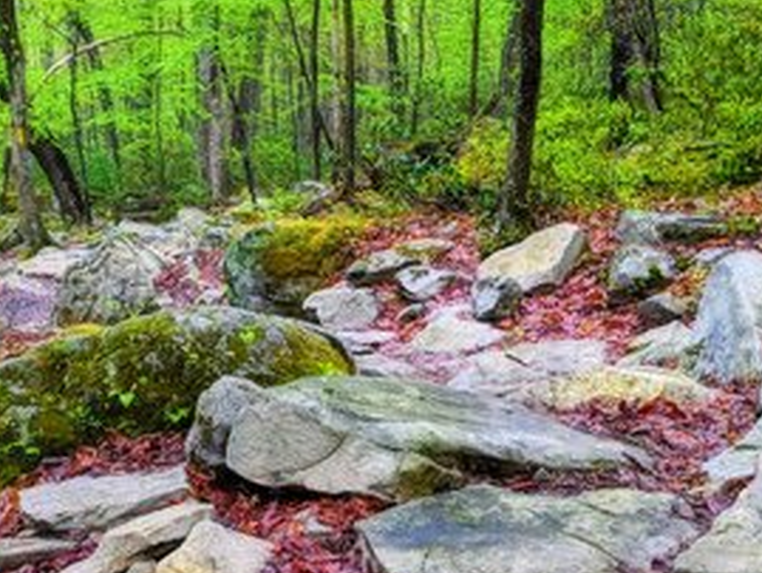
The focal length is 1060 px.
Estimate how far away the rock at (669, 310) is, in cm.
746.5
